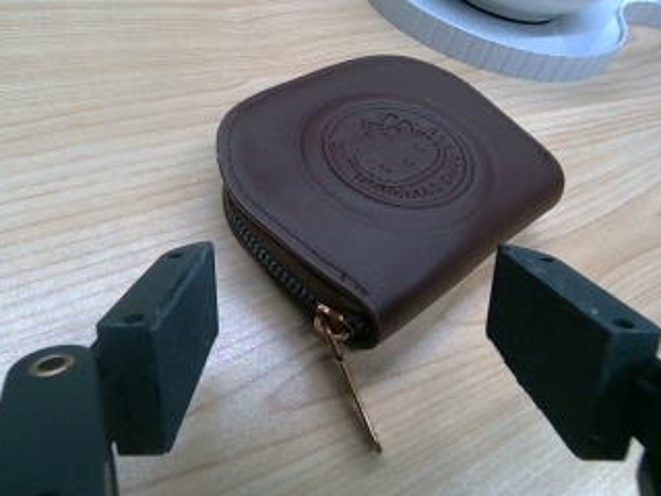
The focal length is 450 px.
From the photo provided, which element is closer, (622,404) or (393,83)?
(622,404)

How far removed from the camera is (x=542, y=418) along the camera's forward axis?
0.131m

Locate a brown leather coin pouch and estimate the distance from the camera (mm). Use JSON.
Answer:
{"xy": [389, 176], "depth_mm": 136}

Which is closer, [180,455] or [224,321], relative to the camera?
[180,455]

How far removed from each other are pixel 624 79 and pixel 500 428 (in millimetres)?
246

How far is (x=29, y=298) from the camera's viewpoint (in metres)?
0.117

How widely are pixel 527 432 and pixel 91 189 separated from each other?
0.498ft

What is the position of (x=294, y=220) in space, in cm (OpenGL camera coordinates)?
(-1.0, 0.7, -12.1)

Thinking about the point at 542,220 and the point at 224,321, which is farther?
the point at 542,220

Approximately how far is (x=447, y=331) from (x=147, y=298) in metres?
0.098

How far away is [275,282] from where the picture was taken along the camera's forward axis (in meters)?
0.138

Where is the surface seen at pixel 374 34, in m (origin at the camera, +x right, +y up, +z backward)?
(0.024, 0.116, -0.244)

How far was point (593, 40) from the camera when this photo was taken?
0.266 m

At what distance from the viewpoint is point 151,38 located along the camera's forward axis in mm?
198

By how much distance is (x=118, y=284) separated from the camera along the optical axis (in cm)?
12.6

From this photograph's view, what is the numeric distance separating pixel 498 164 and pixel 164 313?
0.121 meters

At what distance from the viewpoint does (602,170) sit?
21.0 cm

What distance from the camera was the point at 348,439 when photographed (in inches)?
4.55
